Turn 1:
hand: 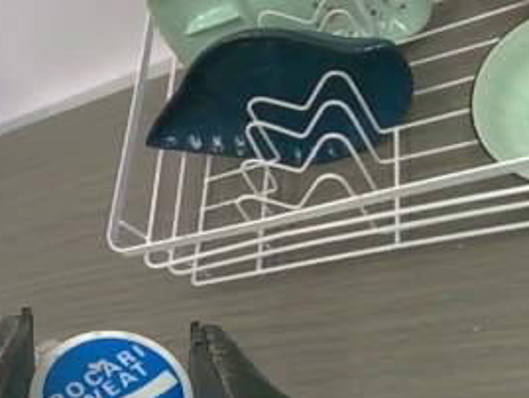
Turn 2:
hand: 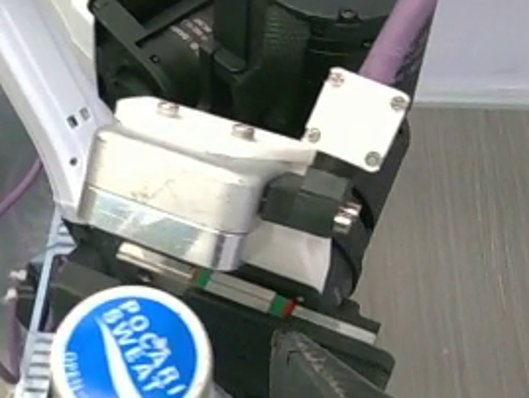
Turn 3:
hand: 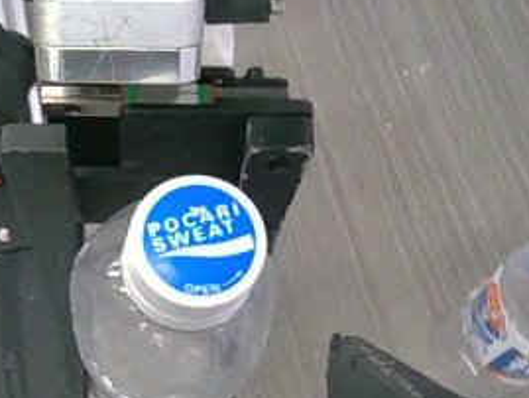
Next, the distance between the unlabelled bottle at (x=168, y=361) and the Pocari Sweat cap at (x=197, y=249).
1.8 inches
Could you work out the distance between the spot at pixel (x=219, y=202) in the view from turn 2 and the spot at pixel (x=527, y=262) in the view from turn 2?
22.8 inches
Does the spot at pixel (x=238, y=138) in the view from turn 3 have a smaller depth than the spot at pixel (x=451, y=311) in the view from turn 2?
Yep
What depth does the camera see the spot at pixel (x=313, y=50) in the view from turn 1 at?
21.7 inches
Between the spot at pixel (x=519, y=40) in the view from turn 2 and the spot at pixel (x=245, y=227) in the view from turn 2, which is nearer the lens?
The spot at pixel (x=245, y=227) in the view from turn 2
